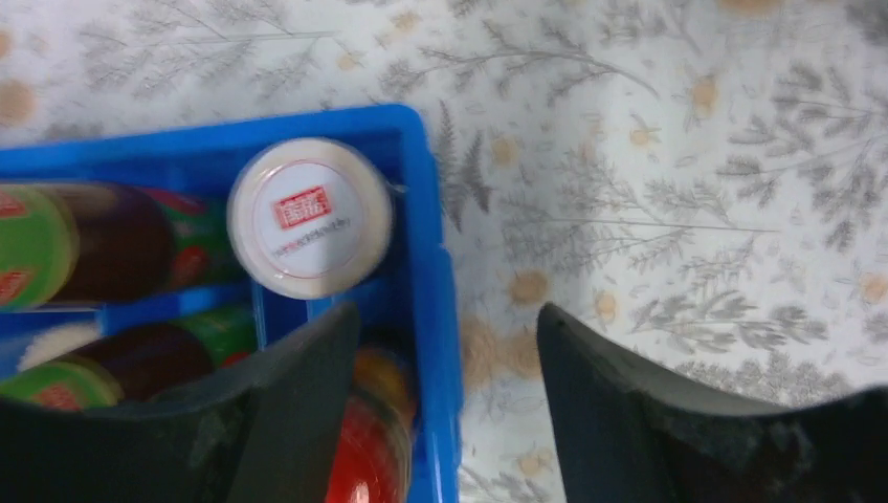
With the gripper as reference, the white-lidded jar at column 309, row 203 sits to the left.
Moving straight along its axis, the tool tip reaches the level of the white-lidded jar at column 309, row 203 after 0.045 m.
